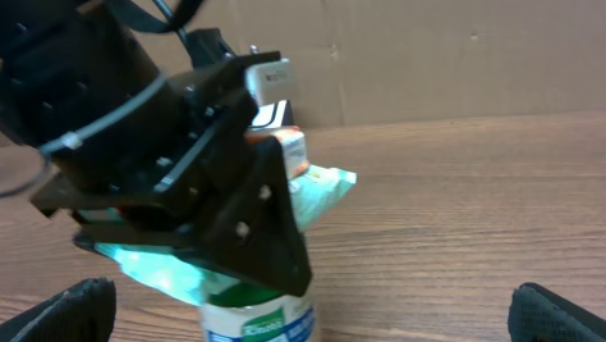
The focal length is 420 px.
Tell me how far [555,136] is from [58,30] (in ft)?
1.722

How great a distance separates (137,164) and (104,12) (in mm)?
57

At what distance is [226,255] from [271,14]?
499 millimetres

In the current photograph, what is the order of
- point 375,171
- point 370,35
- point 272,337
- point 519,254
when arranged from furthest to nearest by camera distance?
point 370,35 > point 375,171 > point 519,254 > point 272,337

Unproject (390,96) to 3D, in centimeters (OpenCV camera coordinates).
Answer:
(12.8, -10.9, 60.1)

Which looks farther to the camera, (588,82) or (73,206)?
(588,82)

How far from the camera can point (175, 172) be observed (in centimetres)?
14.6

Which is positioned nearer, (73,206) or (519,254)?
(73,206)

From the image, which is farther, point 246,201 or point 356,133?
point 356,133

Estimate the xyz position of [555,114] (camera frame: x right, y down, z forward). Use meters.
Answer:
(0.338, -0.075, 0.540)

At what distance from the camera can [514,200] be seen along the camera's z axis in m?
0.402

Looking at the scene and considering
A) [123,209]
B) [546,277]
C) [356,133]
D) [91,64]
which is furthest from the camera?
[356,133]

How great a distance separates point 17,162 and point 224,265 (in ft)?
2.622

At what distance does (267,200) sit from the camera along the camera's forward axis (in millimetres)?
191

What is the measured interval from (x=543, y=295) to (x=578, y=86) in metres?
0.547

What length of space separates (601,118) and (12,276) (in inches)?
28.03

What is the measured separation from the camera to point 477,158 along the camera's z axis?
0.485m

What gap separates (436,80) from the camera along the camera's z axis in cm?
56.8

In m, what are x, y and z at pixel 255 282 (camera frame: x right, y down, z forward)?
(-0.021, 0.049, 0.186)

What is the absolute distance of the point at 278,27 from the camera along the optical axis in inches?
23.60

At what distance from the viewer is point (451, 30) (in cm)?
52.9

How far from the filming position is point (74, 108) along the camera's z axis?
5.77 inches

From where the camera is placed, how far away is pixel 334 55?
23.47 inches
